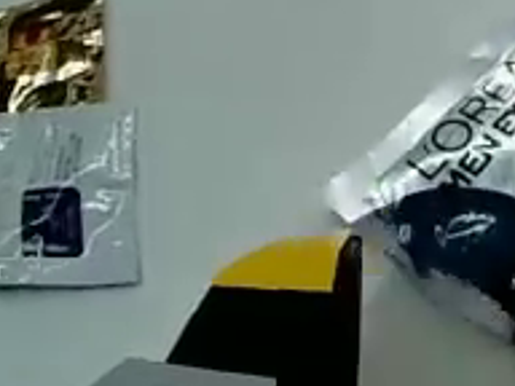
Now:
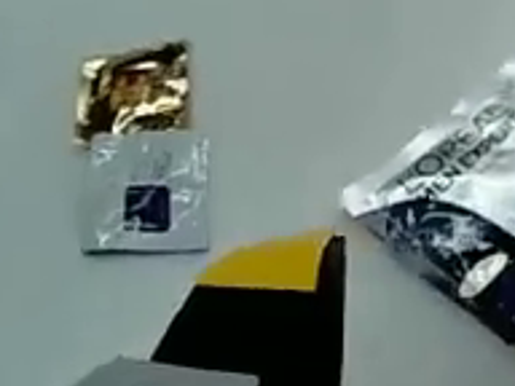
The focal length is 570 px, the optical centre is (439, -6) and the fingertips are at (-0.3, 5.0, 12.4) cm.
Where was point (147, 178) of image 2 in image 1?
[50, 176]
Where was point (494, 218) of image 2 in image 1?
out of view
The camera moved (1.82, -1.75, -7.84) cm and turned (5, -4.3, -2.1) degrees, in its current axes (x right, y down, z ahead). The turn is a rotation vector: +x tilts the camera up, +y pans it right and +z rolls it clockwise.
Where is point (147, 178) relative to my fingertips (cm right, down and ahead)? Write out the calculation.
In image 1: (50, 176)
Lens distortion: too large to triangulate
Estimated depth ≈ 22.5 cm
Right of the camera ≈ -13.3 cm
Down from the camera ≈ 8.3 cm
From the fingertips = (right, down, depth) - fingertips = (-13.3, 8.3, 22.5) - (-0.3, 5.0, 12.4) = (-13.0, 3.3, 10.1) cm
Between the fingers? no
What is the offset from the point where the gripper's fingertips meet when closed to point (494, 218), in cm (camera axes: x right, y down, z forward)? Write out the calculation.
In image 1: out of view, so can't triangulate
Estimated depth ≈ 21.9 cm
Right of the camera ≈ 2.2 cm
Down from the camera ≈ 9.1 cm
From the fingertips = (right, down, depth) - fingertips = (2.2, 9.1, 21.9) - (-0.3, 5.0, 12.4) = (2.5, 4.1, 9.5) cm
Between the fingers? no
